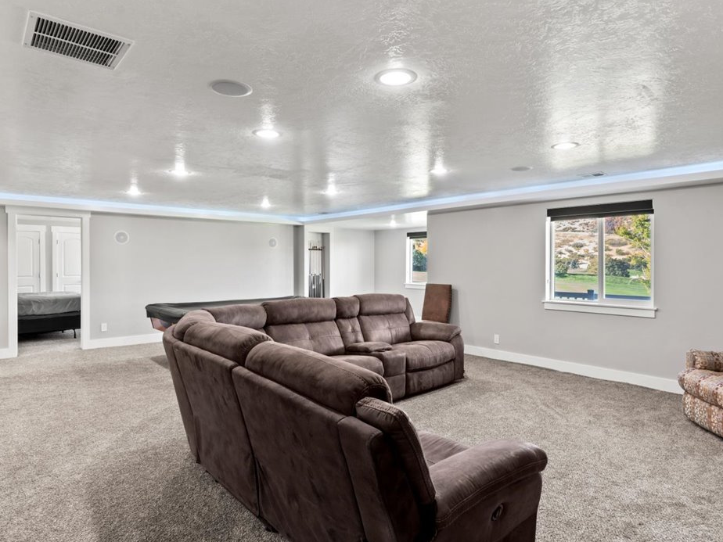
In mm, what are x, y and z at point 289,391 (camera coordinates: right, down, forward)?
(-271, 457, 1787)

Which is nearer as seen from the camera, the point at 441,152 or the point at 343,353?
the point at 441,152

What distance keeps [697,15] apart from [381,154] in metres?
2.58

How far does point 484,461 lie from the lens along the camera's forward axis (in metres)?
1.73

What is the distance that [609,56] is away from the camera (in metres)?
2.15

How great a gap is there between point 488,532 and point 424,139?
2.76 meters

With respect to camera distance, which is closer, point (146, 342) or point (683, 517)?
point (683, 517)

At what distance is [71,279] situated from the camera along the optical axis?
10.2m

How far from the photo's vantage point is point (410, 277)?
10.6m

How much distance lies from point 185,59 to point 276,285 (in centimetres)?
770

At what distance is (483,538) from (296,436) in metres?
0.76

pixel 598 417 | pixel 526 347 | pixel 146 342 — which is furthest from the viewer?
pixel 146 342

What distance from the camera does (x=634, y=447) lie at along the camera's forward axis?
335 centimetres

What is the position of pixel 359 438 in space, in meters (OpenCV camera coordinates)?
(-0.01, 0.51, 1.42)

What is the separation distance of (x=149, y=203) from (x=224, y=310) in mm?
3965

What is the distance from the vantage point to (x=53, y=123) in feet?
10.5

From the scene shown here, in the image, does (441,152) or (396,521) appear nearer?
(396,521)

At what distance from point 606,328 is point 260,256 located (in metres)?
6.43

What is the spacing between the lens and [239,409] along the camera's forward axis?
2.20 m

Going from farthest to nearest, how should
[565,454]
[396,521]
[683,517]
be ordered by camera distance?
1. [565,454]
2. [683,517]
3. [396,521]

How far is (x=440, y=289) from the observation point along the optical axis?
707cm

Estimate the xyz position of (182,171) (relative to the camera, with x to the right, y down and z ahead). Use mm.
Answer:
(-1871, -1045, 4877)

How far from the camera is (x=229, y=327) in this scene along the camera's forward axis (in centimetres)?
254
